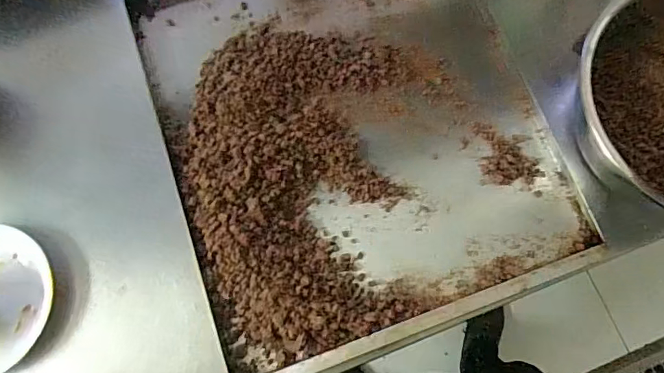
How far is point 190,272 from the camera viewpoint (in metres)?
0.65

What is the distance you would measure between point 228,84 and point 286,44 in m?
0.11

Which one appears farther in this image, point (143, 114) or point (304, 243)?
point (143, 114)

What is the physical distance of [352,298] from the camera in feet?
2.03

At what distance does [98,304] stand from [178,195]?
0.589ft

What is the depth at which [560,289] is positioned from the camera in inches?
54.71

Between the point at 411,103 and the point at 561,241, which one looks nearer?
the point at 561,241

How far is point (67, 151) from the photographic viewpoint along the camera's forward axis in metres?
0.72

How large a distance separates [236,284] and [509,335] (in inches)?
39.90

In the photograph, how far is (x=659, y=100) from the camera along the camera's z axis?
602 mm

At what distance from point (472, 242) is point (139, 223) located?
1.516 ft

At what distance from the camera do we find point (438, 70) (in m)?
0.71

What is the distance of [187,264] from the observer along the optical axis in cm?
65.1

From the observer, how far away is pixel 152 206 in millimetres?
675

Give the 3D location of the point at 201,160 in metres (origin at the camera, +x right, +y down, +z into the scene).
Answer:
(-0.180, -0.037, 0.675)

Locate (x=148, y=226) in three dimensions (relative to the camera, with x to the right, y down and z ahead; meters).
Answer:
(-0.250, 0.055, 0.675)

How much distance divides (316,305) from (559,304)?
3.528 ft

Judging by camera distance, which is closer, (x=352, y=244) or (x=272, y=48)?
(x=352, y=244)

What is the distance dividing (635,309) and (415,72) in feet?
3.93

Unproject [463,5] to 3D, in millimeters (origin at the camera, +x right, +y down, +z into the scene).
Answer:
(212, -291, 734)

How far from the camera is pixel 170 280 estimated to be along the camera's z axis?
663 mm
